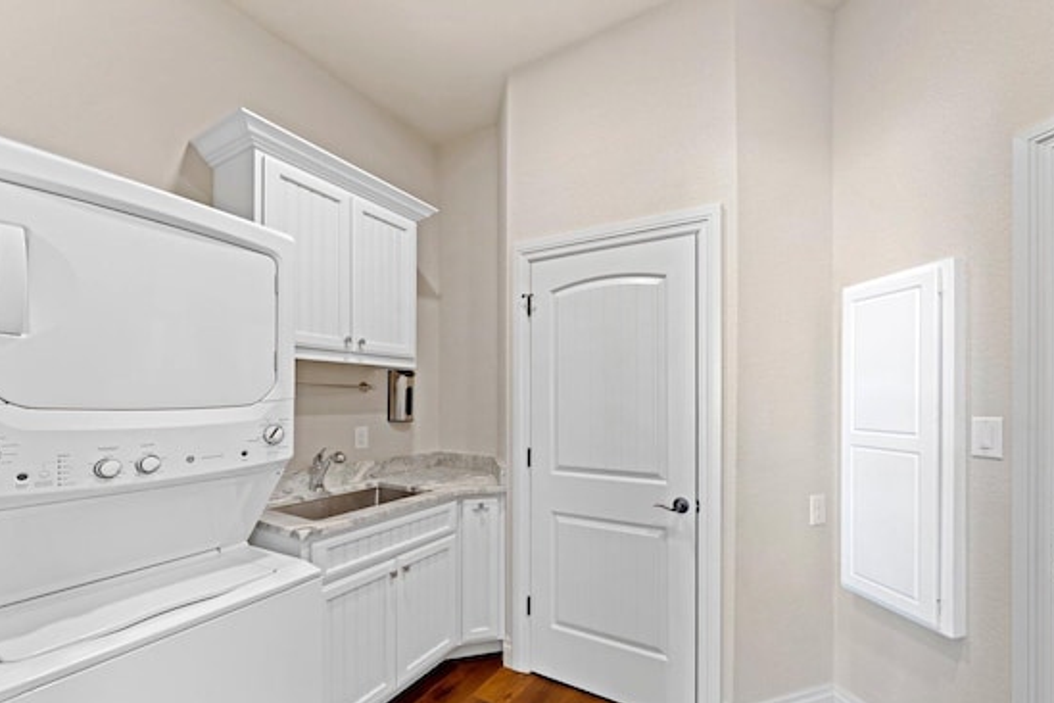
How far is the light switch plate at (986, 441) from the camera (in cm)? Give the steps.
Edges: (987, 416), (987, 459)
Physical size ≈ 12.7 cm
Size in pixels = 459 − 416 = 43 px
Focal length ≈ 530 px
Depth = focal length × physical size ÷ size in pixels = 530 × 12.7 ÷ 43 = 156.5 cm
